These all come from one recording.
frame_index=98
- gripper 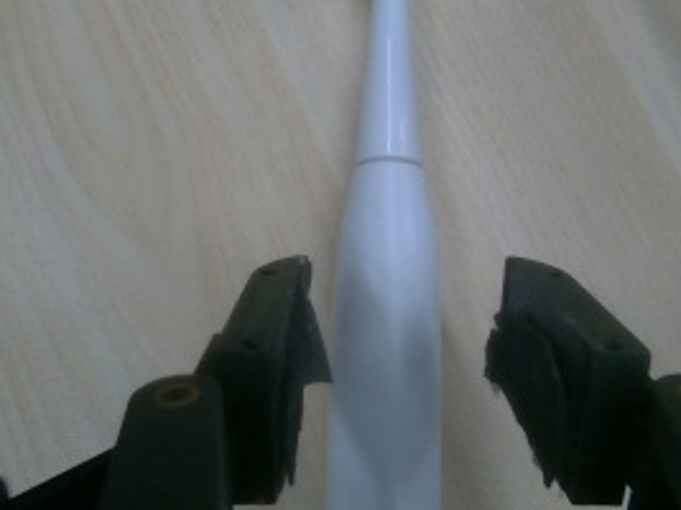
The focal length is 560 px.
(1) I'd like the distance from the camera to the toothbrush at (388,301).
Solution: 118 millimeters
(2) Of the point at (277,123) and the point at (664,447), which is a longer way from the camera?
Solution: The point at (277,123)
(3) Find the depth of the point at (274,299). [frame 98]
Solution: 84 millimeters
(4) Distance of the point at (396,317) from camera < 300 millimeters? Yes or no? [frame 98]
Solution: Yes
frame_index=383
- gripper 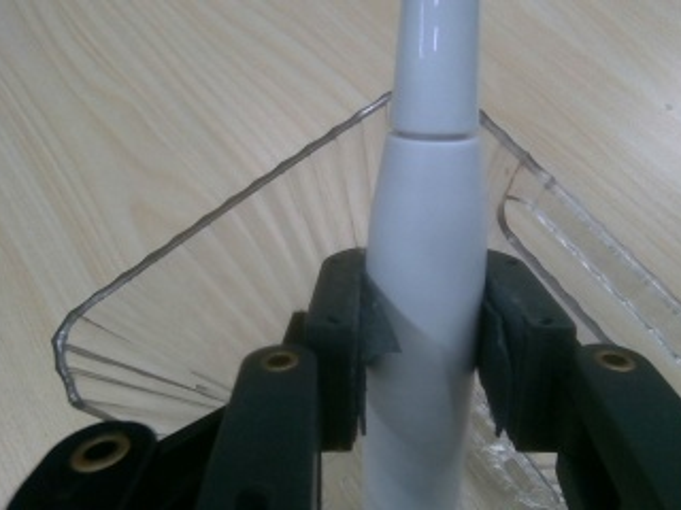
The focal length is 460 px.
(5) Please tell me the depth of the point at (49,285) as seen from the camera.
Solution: 212 millimeters
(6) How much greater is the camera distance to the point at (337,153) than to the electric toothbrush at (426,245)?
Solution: 148 millimeters
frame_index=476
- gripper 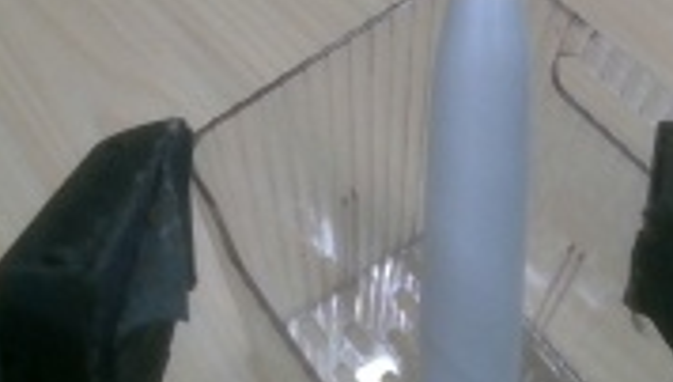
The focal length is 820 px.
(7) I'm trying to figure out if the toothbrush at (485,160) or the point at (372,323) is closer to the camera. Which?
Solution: The toothbrush at (485,160)
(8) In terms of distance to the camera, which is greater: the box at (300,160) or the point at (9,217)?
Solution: The point at (9,217)
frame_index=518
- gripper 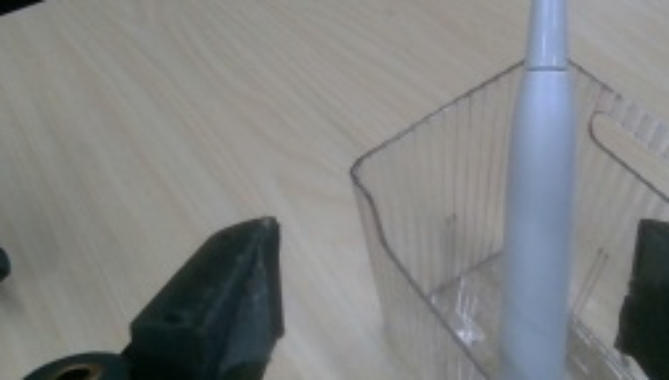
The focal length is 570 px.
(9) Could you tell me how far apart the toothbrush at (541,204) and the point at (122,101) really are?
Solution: 302 millimeters
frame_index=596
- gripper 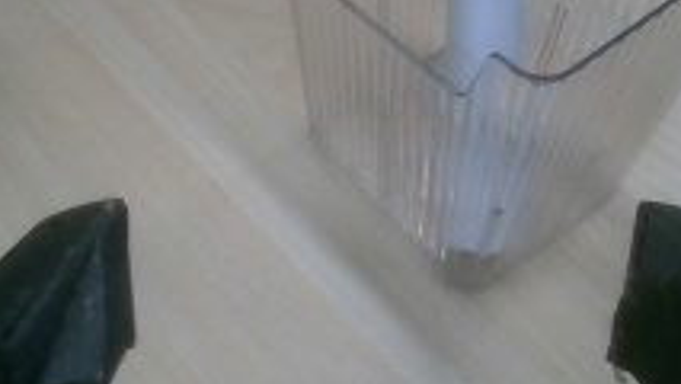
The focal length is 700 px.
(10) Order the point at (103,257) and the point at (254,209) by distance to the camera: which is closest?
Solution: The point at (103,257)
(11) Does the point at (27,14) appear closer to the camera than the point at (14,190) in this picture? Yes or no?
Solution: No
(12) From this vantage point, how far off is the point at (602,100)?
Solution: 178 millimeters
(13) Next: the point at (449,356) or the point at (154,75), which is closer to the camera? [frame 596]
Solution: The point at (449,356)
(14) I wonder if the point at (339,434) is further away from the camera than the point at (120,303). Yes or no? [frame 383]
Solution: No
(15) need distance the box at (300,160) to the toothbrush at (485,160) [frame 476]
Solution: 48 millimeters
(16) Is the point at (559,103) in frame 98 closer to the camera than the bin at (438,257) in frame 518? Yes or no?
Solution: Yes
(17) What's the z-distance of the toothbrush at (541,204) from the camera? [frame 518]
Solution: 190 millimeters
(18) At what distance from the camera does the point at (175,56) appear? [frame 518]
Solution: 426 millimeters
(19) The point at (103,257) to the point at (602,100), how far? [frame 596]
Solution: 136 millimeters
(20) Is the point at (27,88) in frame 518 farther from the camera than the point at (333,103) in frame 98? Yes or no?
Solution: Yes
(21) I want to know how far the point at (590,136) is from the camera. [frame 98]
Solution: 142 millimeters
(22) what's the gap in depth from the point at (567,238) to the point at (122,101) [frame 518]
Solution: 206 millimeters
